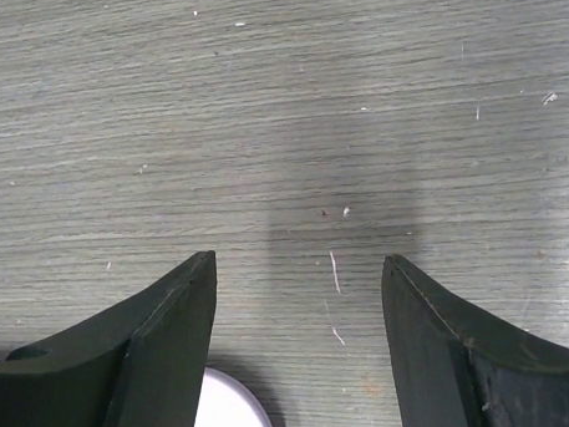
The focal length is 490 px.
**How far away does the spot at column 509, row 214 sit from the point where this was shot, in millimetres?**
Its depth is about 180 millimetres.

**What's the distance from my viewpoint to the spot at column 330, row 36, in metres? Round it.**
Roughly 0.20 metres.

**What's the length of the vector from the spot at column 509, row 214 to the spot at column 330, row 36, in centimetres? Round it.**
My estimate is 10 centimetres.

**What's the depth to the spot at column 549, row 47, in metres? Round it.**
Maybe 0.17 metres.

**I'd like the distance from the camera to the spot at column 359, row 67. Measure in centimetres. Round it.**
19 centimetres.

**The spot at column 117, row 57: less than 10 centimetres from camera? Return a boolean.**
False

